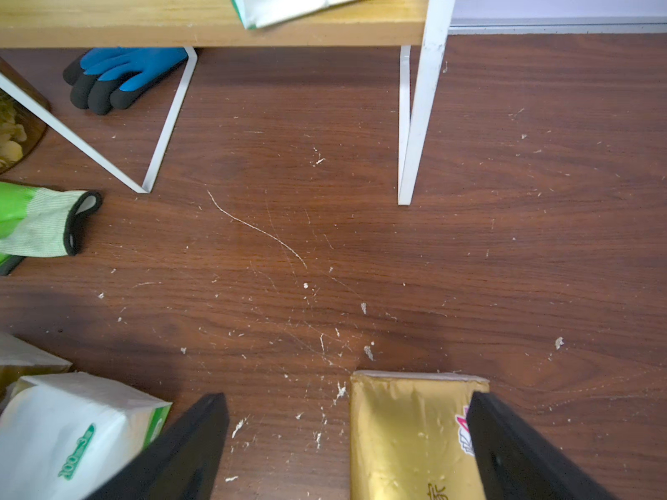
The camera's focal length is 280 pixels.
How far past the fingertips, in the pointing direction, is the glove at (2, 223) in inches? No need to be exact. Answer in a sentence.
The axial distance from the jaws to the glove at (2, 223) is 8 inches.
Operator question: is the glove at (2, 223) to the gripper's left in this view? (yes/no)
Yes.
